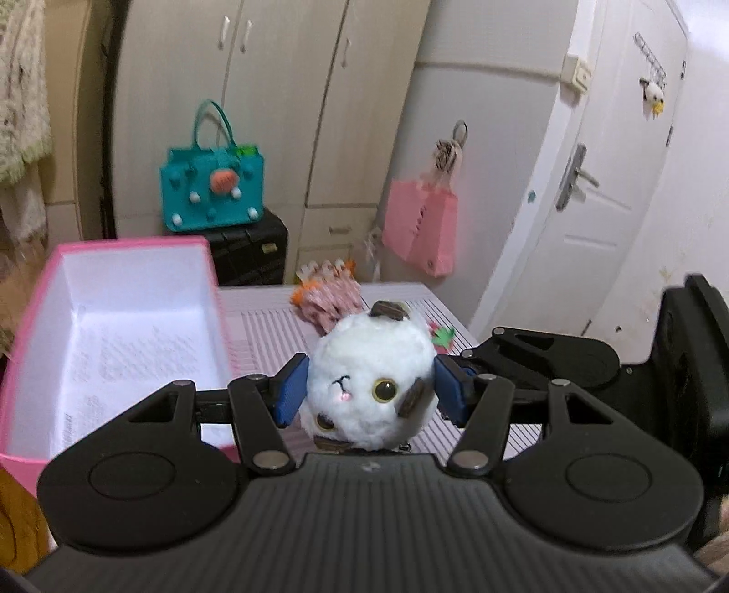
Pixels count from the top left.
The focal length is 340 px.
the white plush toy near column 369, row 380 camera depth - 5.6 inches.
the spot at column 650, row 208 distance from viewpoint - 47.4 inches.
